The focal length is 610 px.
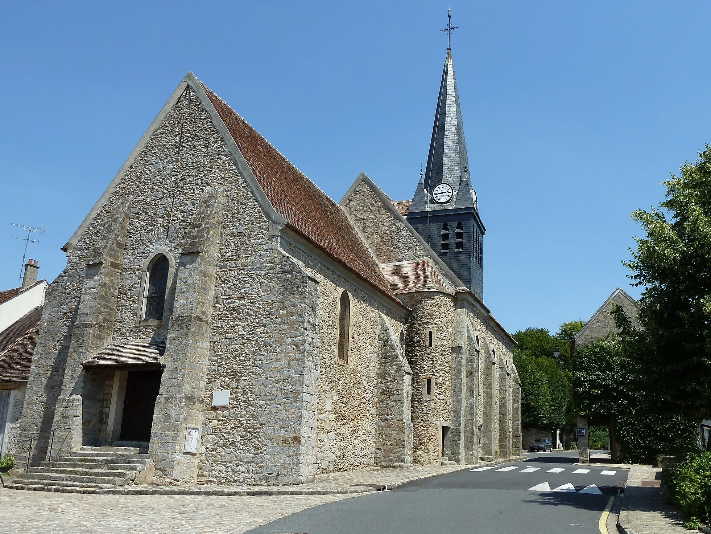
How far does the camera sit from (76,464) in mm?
14815

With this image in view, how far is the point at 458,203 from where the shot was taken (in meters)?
31.3

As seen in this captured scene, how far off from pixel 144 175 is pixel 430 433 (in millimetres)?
14386

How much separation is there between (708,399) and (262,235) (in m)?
11.0

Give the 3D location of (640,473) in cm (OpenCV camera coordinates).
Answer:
(969, 703, 2062)

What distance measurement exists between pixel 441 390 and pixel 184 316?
12.8 meters

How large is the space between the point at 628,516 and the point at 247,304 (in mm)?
10062

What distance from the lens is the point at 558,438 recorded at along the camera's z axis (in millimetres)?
60831

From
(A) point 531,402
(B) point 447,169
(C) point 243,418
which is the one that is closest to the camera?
(C) point 243,418

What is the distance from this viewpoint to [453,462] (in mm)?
24410

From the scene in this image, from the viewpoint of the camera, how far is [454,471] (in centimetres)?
2052

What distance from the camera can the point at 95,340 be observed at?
1684 cm

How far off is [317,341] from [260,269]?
2453 mm

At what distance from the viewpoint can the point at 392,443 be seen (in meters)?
21.1

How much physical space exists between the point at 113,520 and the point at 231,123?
1324 cm

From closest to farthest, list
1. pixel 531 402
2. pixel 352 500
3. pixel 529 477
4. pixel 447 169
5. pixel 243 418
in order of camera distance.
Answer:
pixel 352 500 < pixel 243 418 < pixel 529 477 < pixel 447 169 < pixel 531 402

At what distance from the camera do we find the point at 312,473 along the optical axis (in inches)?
592

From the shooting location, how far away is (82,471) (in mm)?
14362

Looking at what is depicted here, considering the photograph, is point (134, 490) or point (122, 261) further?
point (122, 261)

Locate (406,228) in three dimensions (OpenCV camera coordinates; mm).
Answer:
(2380, -1806, 28174)

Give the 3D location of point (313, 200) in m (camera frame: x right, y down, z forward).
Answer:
(-1.61, -2.54, 23.05)

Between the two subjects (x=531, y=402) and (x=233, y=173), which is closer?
(x=233, y=173)

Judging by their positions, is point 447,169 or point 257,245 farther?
point 447,169
